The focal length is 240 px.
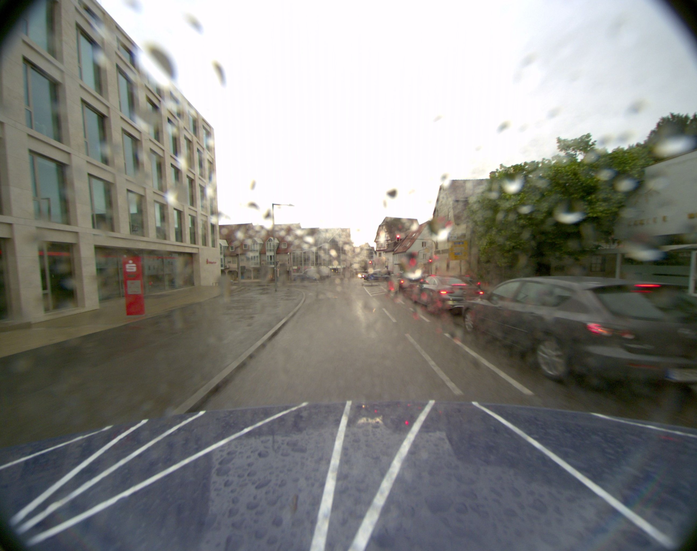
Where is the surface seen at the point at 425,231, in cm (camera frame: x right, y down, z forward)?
(1637, -1005, 5281)

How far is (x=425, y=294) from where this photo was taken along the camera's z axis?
10084mm

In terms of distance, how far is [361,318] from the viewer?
29.2ft

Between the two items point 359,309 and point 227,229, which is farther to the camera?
point 227,229

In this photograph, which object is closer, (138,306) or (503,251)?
(138,306)

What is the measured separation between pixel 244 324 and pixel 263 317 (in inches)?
45.3

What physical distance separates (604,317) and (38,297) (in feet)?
57.9

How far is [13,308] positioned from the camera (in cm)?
958

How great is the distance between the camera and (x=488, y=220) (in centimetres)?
1861

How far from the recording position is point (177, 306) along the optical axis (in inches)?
570

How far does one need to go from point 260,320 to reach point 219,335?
1.94 meters

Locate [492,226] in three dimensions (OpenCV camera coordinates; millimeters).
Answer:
(10771, -3910, 18499)

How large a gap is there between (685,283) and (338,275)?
48096 mm

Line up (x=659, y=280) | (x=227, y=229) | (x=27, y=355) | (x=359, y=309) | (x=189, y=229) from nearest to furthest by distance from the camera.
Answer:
1. (x=27, y=355)
2. (x=359, y=309)
3. (x=659, y=280)
4. (x=189, y=229)
5. (x=227, y=229)

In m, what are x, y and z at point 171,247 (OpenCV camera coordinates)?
(-14.95, -2.58, 20.47)

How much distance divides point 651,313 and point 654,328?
816 mm

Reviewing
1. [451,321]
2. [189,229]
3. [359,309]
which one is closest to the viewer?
[451,321]

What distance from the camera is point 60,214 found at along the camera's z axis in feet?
38.9

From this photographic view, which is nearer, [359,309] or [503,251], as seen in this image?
[359,309]

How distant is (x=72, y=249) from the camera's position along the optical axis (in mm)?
12051

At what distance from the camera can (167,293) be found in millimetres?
20295

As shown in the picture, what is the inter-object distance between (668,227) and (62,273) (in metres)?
30.6

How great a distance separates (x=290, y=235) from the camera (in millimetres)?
56921
